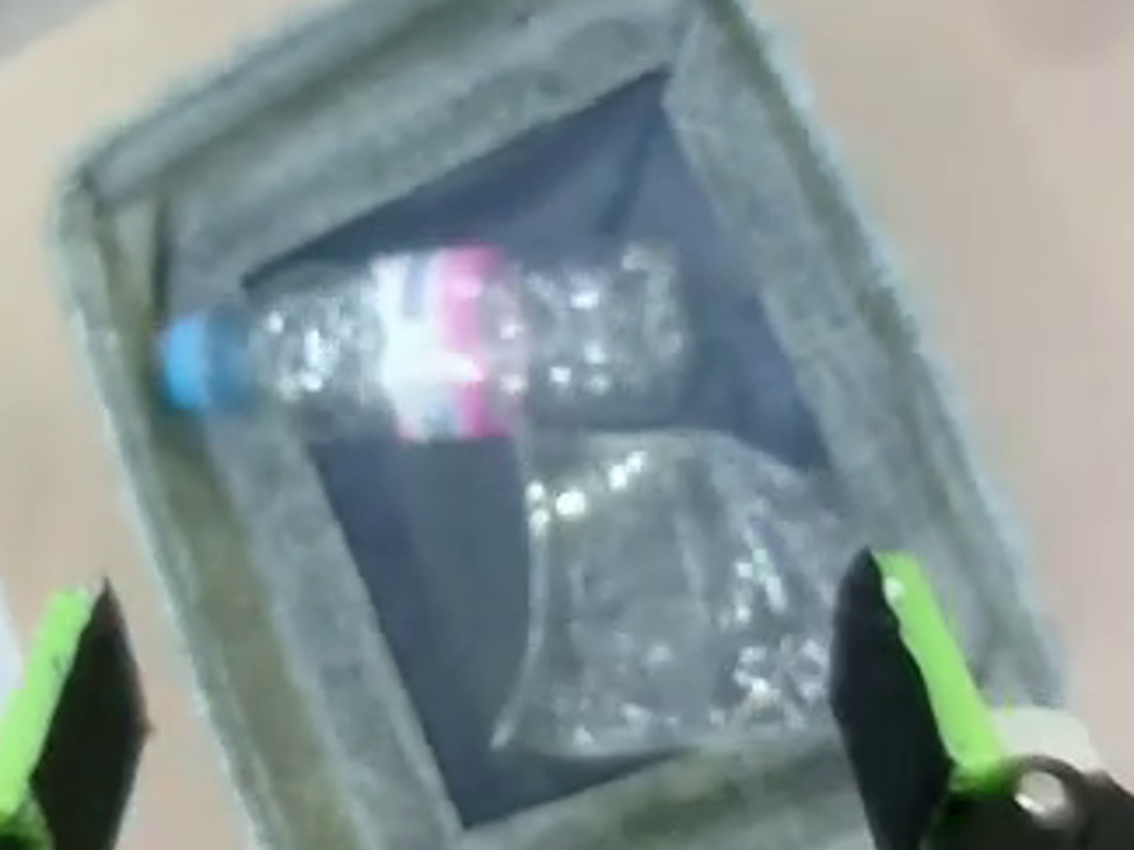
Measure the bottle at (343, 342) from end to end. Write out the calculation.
Actual size ≈ 17.1 cm
Edges: (159, 342), (687, 342)
Apparent size = 687 − 159 = 528 px
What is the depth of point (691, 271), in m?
0.400
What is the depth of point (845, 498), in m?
0.371
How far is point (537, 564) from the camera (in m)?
0.398
